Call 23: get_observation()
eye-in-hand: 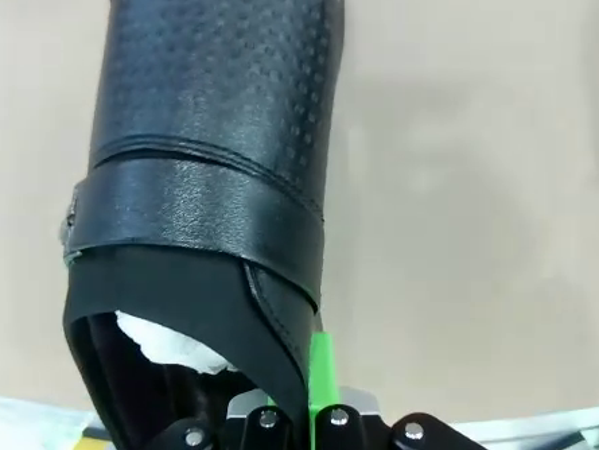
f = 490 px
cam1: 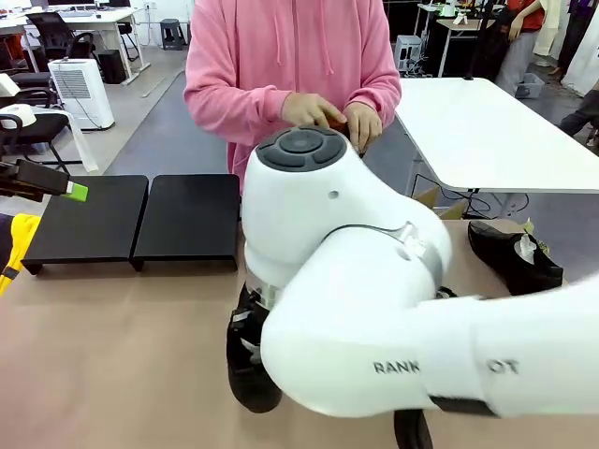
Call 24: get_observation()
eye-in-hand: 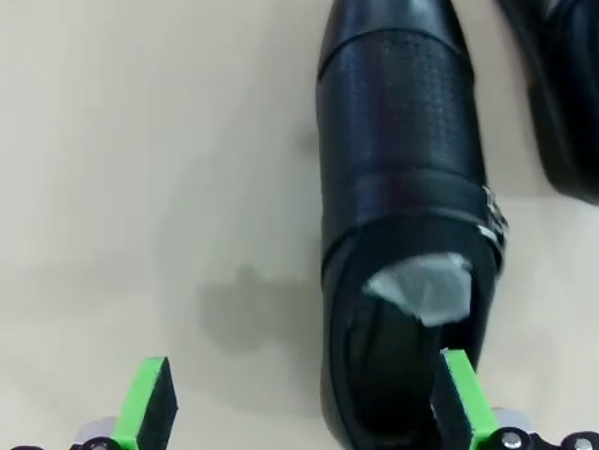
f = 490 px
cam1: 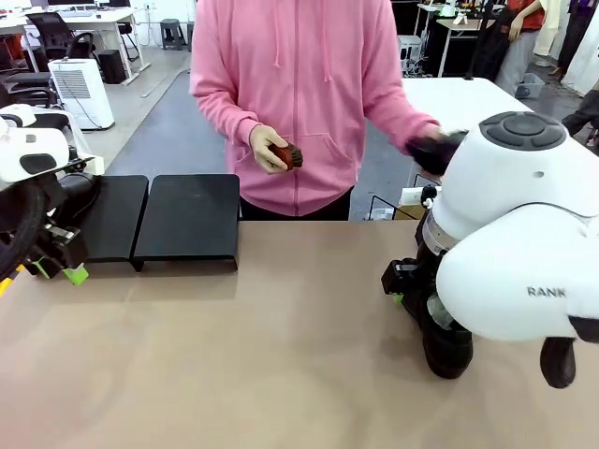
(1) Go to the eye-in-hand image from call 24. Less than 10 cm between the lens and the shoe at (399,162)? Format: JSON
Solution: {"estimate": false}
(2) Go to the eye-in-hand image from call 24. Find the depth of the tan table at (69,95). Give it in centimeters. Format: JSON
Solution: {"estimate_cm": 25.7}
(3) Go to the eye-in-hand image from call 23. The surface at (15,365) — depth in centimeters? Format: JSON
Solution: {"estimate_cm": 31.2}
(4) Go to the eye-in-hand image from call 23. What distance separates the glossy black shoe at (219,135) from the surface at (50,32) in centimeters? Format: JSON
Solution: {"estimate_cm": 22.7}
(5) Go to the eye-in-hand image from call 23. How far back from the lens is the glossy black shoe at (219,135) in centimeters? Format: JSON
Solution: {"estimate_cm": 11.0}
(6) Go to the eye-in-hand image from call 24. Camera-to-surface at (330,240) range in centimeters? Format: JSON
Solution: {"estimate_cm": 20.2}
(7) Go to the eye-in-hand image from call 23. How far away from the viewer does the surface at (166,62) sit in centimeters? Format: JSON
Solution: {"estimate_cm": 11.1}
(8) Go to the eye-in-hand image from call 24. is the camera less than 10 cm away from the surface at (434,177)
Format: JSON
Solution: {"estimate": false}
